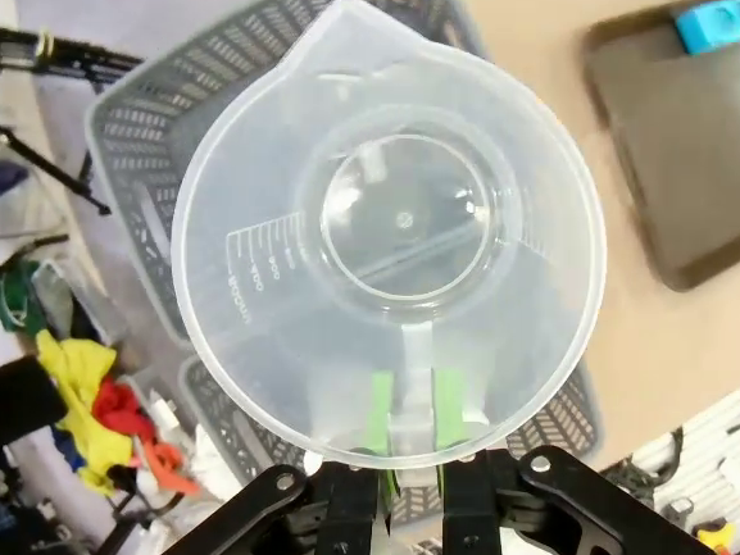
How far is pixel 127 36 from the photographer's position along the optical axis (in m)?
1.319

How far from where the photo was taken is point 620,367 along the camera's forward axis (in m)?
0.459

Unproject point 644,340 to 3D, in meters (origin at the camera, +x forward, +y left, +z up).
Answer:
(0.450, -0.303, -0.070)

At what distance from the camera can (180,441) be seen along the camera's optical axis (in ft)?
4.588

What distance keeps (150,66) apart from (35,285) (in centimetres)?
137.4

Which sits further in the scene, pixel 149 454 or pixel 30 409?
pixel 149 454

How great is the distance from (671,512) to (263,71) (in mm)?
897

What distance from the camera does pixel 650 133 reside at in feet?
1.313

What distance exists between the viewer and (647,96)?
0.392 m

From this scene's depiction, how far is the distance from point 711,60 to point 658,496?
0.690 metres

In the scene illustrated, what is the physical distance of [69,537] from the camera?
1693 mm

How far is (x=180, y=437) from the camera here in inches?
55.24

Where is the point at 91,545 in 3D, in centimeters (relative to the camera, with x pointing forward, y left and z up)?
(172.5, 137.3, -132.1)

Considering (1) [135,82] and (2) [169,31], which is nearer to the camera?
(1) [135,82]

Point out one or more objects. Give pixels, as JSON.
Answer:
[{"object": "measuring beaker", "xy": [398, 215]}]

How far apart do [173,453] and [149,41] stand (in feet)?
4.525

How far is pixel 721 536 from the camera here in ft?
1.960

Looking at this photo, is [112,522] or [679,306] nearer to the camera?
[679,306]
